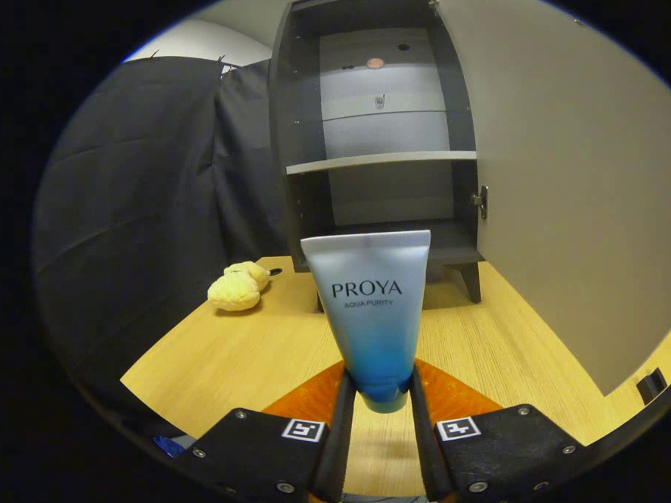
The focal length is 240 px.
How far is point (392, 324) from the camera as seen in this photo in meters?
0.090

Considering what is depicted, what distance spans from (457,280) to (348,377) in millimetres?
535

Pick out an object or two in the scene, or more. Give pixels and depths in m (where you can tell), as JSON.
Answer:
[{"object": "door", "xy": [571, 191]}, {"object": "tube", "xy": [372, 308], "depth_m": 0.089}, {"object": "yellow plush toy", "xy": [238, 286], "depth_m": 0.517}, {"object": "cabinet", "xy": [379, 131], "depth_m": 0.541}, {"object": "wooden table", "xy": [240, 352], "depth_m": 0.390}]

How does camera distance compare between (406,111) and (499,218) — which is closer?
(499,218)

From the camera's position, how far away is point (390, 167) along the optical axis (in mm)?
573

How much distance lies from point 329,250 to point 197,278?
99.7 cm

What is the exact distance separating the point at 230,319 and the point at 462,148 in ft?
2.207

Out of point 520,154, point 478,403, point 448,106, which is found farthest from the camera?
point 448,106

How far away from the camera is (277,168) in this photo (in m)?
0.373

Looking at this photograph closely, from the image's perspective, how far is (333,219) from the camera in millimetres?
648

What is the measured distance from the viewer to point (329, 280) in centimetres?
8.9

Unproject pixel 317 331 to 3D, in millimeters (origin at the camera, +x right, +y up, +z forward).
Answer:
(-40, -174, 439)

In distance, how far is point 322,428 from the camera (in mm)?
63

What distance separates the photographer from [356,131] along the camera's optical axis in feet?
1.820

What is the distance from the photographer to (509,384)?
0.213m

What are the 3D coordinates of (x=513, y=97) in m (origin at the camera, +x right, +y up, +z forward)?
(0.185, 0.210, 0.162)

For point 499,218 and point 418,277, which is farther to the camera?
point 499,218

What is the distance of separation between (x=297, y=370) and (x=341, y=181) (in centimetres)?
51.2
